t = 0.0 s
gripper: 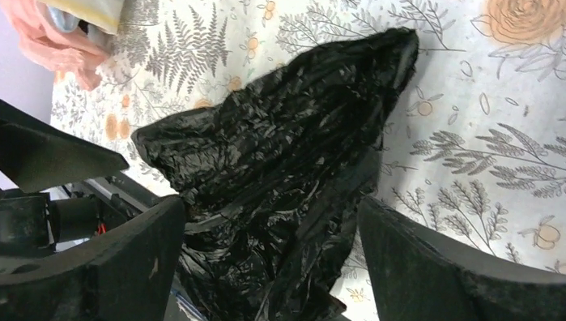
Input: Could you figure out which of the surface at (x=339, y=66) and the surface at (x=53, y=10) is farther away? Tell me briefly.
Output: I'd go with the surface at (x=53, y=10).
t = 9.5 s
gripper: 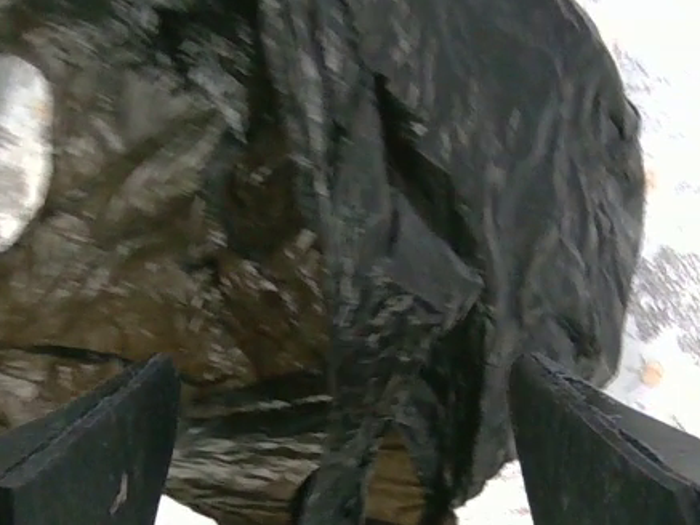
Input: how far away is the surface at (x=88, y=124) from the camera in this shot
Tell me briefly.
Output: Roughly 31.7 centimeters.
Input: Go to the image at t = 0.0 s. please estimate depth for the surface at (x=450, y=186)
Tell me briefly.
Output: About 22.6 centimeters from the camera.
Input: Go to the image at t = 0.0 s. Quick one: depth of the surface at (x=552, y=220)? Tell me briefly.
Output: Its depth is about 19.4 centimeters.
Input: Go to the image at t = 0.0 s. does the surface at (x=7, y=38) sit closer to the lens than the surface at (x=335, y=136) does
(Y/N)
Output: N
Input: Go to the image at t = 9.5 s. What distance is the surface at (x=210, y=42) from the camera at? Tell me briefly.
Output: Roughly 24.1 centimeters.
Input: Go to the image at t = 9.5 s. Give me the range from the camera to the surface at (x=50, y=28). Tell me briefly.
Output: Around 27.3 centimeters.
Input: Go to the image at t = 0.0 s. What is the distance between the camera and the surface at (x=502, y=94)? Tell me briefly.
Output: I'd say 20.7 centimeters.
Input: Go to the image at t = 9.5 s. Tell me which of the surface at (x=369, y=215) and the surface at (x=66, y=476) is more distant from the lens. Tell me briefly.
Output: That would be the surface at (x=369, y=215).
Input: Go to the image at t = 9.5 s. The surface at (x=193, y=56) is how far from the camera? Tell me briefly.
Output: Its depth is about 24.7 centimeters.
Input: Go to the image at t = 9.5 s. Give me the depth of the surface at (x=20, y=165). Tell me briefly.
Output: Looks like 57.2 centimeters.
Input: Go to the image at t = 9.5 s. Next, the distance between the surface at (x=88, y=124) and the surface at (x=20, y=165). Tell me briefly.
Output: approx 29.8 centimeters
